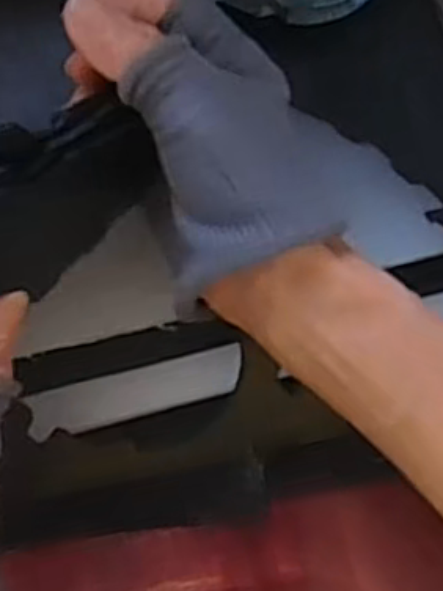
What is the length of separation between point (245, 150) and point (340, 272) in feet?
0.163

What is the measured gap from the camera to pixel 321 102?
0.376 meters

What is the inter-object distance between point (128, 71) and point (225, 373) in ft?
0.453

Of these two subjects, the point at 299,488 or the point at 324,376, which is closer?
the point at 324,376

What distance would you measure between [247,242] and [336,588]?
0.193 meters

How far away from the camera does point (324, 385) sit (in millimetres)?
313

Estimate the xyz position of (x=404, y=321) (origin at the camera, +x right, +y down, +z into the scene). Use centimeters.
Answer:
(5.8, 0.8, 29.6)

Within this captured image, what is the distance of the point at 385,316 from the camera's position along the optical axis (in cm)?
29.5

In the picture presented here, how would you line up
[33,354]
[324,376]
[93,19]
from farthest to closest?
[33,354]
[324,376]
[93,19]

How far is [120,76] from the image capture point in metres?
0.279

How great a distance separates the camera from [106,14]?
0.276 m

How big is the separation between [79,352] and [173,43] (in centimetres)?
14.3

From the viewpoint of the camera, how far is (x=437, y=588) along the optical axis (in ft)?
1.378

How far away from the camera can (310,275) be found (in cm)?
29.4

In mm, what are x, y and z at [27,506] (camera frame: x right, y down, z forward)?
(-84, 91, 405)

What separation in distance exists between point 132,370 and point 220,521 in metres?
0.084

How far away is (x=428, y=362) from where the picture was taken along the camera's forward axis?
0.296 metres

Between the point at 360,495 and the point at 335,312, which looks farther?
the point at 360,495

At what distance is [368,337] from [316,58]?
0.139 metres

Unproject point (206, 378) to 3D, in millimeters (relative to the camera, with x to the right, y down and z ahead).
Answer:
(-6, 32, 370)

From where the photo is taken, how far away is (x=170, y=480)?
0.407m

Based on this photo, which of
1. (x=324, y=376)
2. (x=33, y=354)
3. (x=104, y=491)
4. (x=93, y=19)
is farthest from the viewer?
(x=104, y=491)
